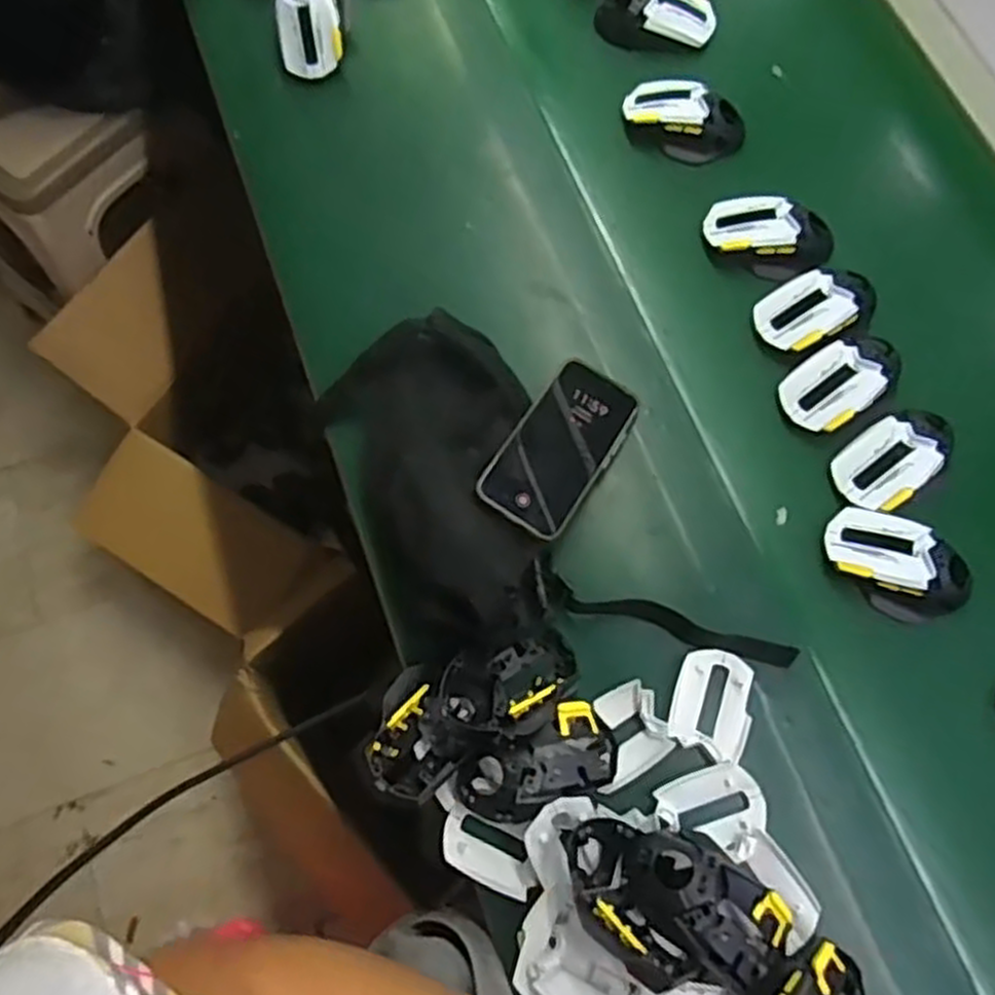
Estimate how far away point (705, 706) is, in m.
0.627
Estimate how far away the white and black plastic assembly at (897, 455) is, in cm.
68.6
